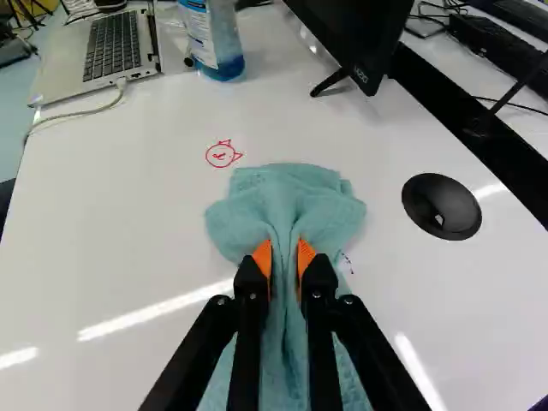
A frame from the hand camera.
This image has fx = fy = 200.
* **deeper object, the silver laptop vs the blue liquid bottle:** The silver laptop
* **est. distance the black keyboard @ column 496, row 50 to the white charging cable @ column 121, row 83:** 67.1cm
